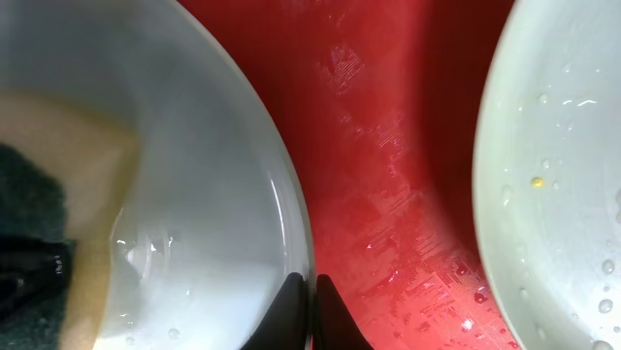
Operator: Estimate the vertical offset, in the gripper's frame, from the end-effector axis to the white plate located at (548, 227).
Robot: 0.8 inches up.
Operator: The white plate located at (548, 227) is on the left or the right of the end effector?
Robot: Right.
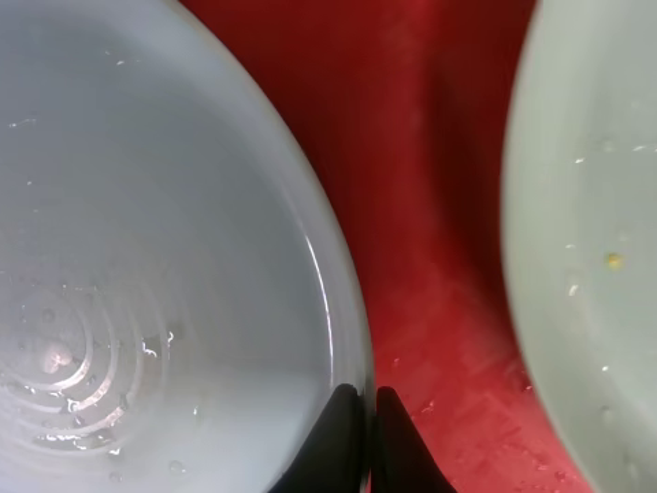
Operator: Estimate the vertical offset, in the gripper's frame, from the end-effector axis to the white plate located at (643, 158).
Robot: 2.0 inches up.
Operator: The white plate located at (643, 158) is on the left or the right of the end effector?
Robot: Right.
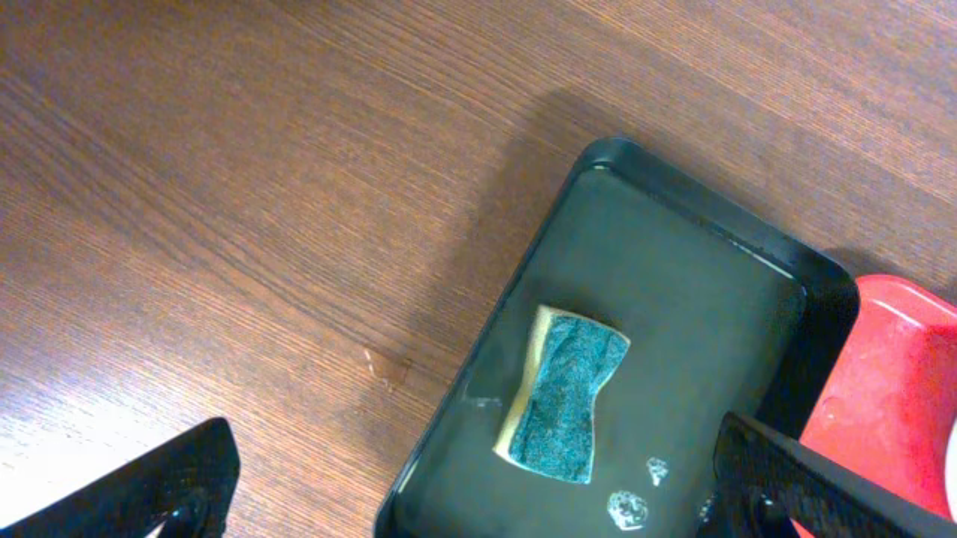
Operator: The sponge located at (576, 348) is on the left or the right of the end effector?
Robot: Right.
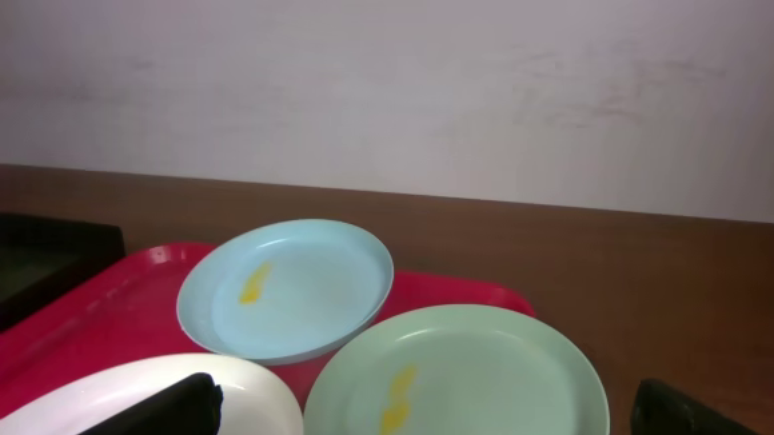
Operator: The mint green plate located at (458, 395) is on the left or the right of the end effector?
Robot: Right.
